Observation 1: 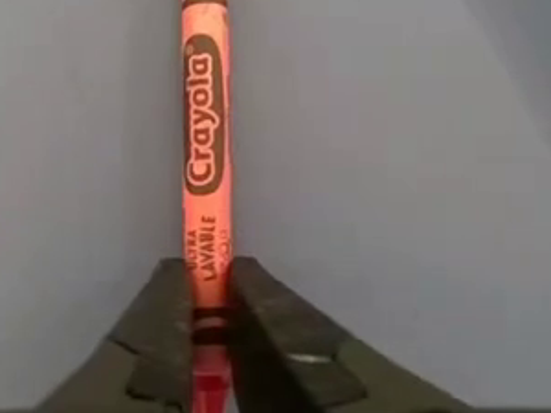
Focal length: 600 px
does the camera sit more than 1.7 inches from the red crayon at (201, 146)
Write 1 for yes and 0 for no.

1

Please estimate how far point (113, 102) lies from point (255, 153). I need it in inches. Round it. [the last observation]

Roughly 1 inch.

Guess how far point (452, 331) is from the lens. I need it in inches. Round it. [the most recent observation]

Roughly 5 inches from the viewpoint.

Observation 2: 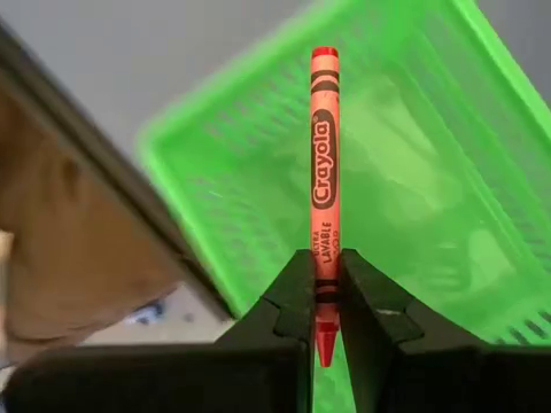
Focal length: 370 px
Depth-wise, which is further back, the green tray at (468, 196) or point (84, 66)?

It's point (84, 66).

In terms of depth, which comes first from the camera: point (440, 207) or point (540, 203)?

Point (540, 203).

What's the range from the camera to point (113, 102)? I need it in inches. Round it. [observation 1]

Point (113, 102) sits about 4 inches away.

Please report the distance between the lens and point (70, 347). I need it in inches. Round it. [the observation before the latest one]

That's 4 inches.

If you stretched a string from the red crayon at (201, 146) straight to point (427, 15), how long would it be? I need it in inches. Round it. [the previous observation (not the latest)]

Approximately 2 inches.

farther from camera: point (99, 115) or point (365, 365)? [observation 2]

Point (99, 115) is the more distant one.

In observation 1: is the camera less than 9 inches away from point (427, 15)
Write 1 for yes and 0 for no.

1

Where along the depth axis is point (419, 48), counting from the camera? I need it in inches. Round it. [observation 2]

About 6 inches from the camera.

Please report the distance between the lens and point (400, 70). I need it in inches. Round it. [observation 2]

Looks like 6 inches.

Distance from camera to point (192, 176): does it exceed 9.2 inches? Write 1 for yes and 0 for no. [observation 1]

0

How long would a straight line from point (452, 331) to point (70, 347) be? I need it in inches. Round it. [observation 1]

Around 3 inches, point to point.

